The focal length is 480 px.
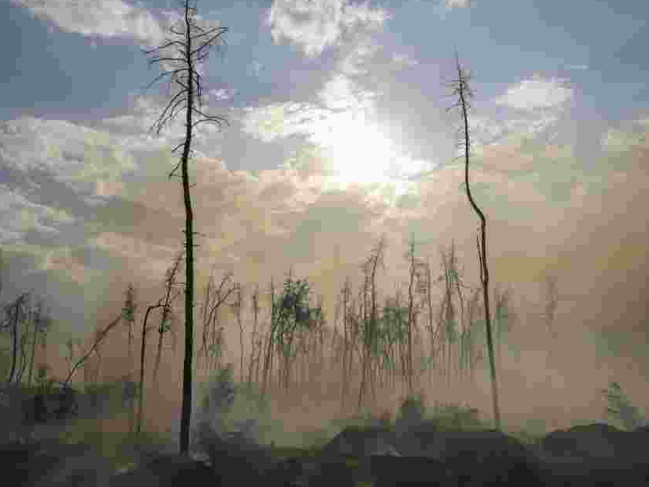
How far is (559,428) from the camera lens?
39.4 meters

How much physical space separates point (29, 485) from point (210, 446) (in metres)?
7.85

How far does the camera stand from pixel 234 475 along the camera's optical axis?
16561 mm

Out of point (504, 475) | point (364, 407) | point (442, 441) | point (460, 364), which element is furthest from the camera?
point (460, 364)

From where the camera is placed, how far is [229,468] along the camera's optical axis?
17.5 meters

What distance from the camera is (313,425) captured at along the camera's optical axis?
150 feet

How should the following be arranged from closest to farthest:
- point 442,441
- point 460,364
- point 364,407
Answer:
point 442,441 → point 364,407 → point 460,364

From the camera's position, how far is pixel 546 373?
69578mm

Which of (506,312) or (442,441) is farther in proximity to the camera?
(506,312)

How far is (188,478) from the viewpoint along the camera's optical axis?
14.8 metres

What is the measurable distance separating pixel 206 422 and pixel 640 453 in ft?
72.8

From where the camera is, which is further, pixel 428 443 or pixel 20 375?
pixel 20 375

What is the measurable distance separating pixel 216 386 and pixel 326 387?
31.8m

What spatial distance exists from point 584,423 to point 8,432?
5219 centimetres

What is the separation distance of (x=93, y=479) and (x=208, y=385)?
3856 cm

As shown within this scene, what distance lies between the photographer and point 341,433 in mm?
23783

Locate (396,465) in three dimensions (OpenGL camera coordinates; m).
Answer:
(2.61, -8.16, -17.63)

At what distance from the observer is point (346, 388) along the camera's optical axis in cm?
6343

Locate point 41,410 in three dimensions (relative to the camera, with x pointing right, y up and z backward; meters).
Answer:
(-28.20, -16.67, -46.64)

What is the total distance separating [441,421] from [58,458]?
23210 millimetres

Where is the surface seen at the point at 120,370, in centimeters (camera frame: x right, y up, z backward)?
(-3341, -2086, -7688)

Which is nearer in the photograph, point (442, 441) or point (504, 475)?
point (504, 475)

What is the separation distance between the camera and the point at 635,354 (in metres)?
78.0
